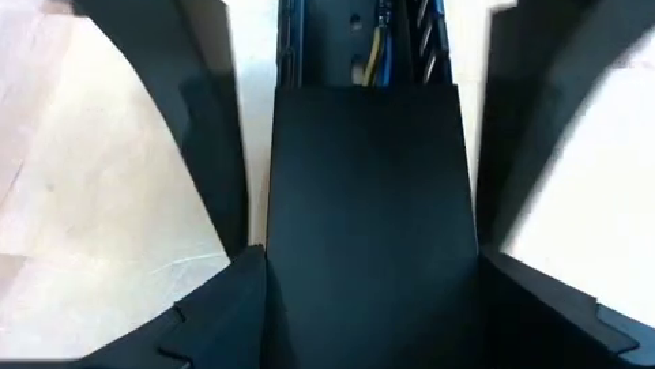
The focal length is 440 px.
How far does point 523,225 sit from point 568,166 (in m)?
0.032

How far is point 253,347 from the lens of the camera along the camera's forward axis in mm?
83

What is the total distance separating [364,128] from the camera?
0.110 m

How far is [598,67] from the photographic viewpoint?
0.309 ft

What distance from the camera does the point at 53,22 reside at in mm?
204

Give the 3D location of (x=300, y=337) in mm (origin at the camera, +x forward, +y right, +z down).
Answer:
(90, -5, 31)

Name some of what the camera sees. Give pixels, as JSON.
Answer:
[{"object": "cables", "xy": [377, 46]}]

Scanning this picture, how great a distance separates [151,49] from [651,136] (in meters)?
0.186

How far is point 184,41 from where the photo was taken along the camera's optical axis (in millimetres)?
93

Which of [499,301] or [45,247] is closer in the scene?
[499,301]

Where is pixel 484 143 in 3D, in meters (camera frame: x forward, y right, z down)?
(0.126, 0.045, -0.012)

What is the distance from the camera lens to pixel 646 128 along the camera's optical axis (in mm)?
175

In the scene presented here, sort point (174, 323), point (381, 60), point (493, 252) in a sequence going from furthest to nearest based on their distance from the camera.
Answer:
point (381, 60) → point (493, 252) → point (174, 323)

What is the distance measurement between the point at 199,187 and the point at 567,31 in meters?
0.090

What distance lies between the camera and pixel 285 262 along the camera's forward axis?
3.80 inches

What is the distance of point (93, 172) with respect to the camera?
0.174m

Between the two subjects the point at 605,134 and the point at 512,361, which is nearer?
the point at 512,361
